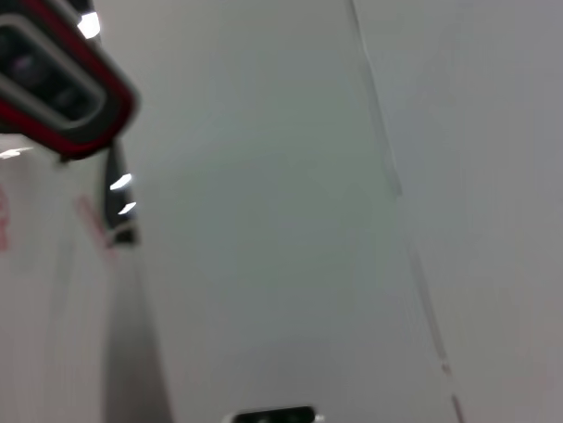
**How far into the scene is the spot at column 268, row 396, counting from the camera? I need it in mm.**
about 788 millimetres

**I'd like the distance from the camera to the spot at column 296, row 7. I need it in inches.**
about 33.0 inches

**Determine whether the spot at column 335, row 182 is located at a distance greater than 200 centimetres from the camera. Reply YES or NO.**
NO

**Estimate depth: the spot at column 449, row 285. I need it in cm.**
about 78.0 centimetres

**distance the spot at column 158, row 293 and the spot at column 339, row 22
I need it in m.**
about 0.472 metres

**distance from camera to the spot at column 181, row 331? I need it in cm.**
about 78.4 centimetres

